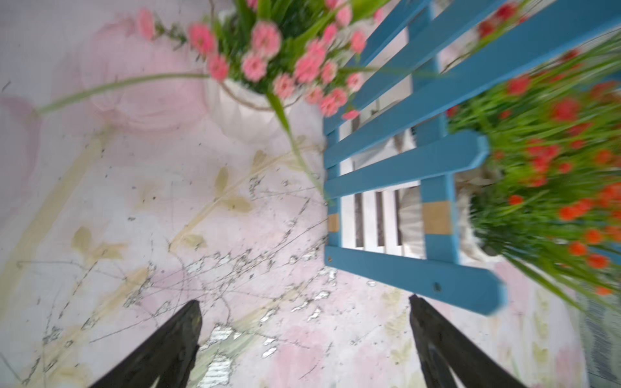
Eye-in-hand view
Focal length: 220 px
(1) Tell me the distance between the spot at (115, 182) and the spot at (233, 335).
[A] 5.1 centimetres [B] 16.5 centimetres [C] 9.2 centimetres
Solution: [B] 16.5 centimetres
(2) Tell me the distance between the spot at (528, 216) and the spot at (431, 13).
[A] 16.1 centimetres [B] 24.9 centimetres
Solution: [A] 16.1 centimetres
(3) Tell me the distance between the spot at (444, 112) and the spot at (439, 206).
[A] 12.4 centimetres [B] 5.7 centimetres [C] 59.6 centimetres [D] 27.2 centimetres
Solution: [B] 5.7 centimetres
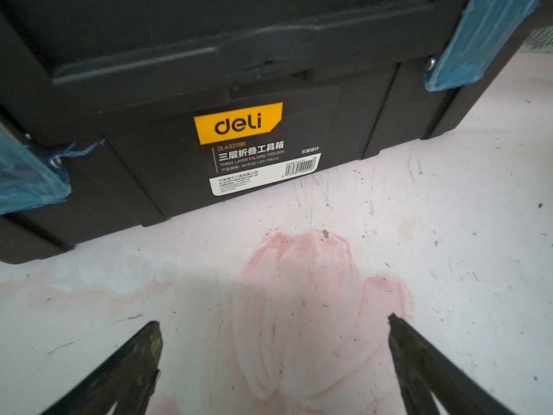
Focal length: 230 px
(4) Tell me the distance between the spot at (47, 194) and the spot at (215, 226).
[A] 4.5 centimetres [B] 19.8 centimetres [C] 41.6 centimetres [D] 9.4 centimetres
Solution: [D] 9.4 centimetres
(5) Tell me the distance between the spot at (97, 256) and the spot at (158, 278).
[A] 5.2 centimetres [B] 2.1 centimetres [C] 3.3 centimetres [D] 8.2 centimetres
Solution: [A] 5.2 centimetres
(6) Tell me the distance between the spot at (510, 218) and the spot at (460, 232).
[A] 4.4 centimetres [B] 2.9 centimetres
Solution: [A] 4.4 centimetres
